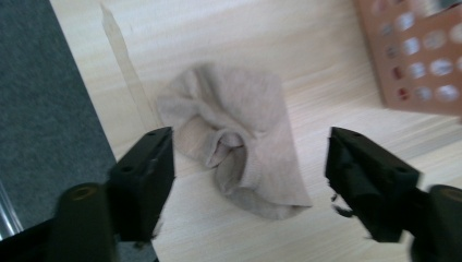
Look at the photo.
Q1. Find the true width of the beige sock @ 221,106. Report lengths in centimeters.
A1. That'd be about 7.9 centimeters.

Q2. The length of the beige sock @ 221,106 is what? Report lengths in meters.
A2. close to 0.116 meters

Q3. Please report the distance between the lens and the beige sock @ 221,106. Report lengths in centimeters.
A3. Looks like 16.8 centimeters.

